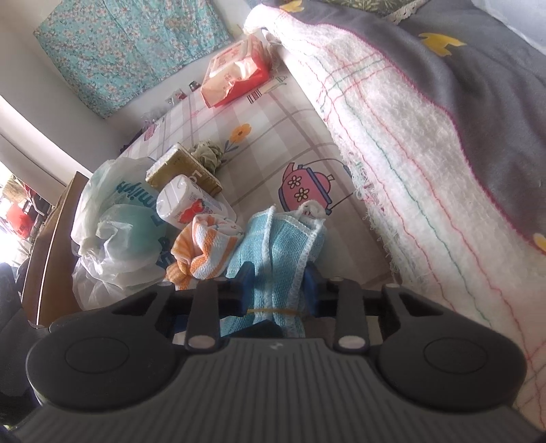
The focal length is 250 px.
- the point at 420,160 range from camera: 5.5 inches
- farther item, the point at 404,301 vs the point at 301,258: the point at 301,258
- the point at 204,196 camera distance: 9.6 inches
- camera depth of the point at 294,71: 13.3 inches
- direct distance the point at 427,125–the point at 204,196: 8.0 inches
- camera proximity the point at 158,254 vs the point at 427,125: the point at 427,125
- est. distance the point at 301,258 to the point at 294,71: 12.2 inches
